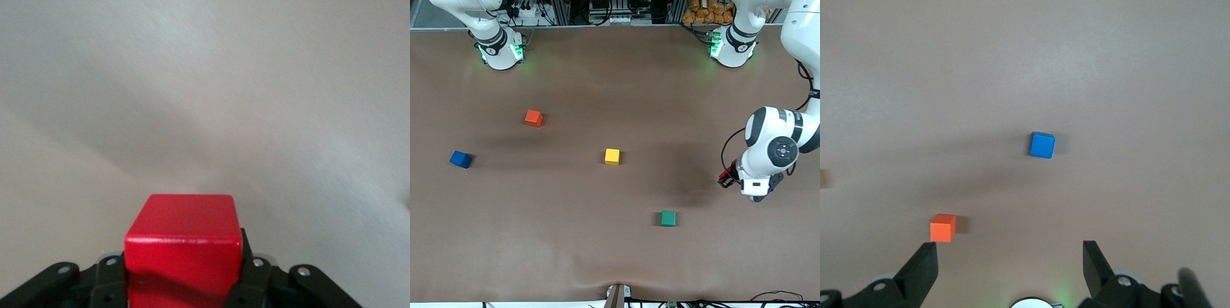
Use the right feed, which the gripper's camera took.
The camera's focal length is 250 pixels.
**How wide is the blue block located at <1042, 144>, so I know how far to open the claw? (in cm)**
Maybe 5.2 centimeters.

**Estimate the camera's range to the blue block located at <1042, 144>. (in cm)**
Roughly 56.1 centimeters.

